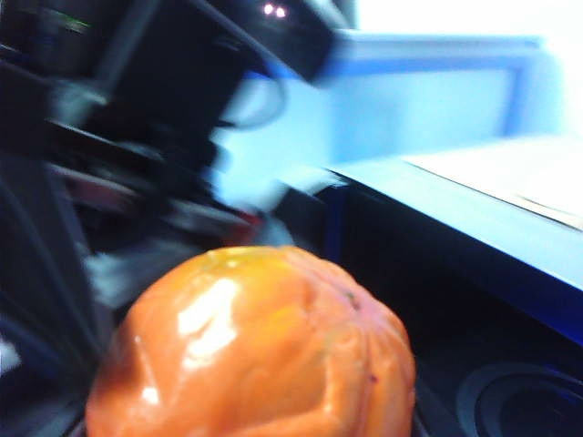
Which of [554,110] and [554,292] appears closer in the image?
[554,292]

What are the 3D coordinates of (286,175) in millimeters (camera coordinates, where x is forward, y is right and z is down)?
(313, -8, -32)

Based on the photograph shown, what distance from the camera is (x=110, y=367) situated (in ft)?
0.26

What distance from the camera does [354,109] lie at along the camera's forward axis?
53.8 cm

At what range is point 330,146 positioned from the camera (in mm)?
539

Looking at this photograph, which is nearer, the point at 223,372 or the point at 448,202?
the point at 223,372

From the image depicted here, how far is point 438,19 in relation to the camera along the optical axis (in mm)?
862

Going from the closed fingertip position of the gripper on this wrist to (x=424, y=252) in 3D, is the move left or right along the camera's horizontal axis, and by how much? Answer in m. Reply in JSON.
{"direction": "right", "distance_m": 0.090}

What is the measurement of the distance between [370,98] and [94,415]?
0.52 metres

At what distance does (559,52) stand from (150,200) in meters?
0.76

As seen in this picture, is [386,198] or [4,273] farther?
[386,198]

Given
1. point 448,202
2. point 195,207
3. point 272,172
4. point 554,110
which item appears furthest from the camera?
point 554,110

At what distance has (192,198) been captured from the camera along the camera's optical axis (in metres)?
0.18

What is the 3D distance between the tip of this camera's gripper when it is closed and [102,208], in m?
0.10

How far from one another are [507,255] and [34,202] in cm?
20.0

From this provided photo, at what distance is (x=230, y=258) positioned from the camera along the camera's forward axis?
90 millimetres

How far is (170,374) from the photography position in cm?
7.2

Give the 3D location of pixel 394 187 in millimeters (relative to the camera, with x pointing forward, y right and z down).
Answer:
(288, 68, -21)

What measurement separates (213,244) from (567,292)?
0.16 metres

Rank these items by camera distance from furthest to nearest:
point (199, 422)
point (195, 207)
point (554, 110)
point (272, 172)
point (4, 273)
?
point (554, 110), point (272, 172), point (195, 207), point (4, 273), point (199, 422)

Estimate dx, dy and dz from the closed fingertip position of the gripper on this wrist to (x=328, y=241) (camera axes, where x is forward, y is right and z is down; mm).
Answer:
(227, 34, -18)

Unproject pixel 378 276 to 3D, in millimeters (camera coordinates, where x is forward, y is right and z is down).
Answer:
(366, 72, 52)

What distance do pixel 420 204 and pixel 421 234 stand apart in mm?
19

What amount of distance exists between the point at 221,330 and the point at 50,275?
0.04m

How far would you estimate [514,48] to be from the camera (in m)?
0.66

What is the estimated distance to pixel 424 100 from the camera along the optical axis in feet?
1.97

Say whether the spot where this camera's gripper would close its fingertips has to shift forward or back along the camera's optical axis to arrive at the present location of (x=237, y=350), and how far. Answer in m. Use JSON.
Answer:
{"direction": "back", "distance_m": 0.025}
